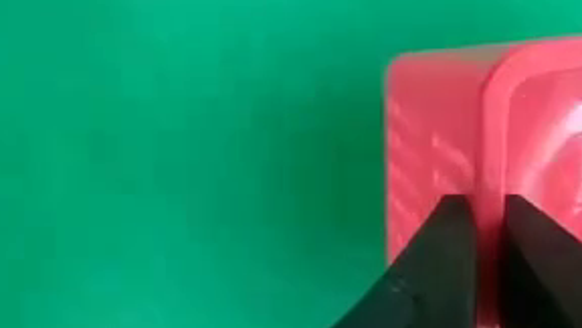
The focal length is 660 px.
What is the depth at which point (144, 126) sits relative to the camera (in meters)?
0.185

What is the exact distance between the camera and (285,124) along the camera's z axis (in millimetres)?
197

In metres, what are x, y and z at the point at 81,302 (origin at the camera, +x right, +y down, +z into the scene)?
(-0.053, 0.036, 0.188)

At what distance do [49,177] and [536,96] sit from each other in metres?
0.129

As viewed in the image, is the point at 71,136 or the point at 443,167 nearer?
the point at 443,167

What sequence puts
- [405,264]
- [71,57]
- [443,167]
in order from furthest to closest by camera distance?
[71,57] > [443,167] > [405,264]

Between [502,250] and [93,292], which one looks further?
[93,292]

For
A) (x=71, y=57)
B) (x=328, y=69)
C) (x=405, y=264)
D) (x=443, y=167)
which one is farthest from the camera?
(x=328, y=69)

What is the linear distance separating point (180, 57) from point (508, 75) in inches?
4.54

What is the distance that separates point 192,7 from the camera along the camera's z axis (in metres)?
0.184

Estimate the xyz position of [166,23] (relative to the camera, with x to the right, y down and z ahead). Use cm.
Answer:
(-3.2, -3.8, 18.2)

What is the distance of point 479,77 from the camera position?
0.091 m

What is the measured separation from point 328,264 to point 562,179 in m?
0.076

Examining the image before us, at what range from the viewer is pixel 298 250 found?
0.204m

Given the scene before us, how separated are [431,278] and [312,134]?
0.422 ft

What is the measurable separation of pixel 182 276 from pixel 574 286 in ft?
0.462

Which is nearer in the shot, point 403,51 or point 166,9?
point 166,9

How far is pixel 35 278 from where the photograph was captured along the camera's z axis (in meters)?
0.184

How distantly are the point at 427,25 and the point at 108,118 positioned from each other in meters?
0.099

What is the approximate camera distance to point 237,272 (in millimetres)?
200

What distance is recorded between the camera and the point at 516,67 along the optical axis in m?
0.088

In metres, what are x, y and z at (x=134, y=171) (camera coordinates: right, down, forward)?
(-0.040, 0.001, 0.186)

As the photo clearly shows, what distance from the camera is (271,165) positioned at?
198 millimetres
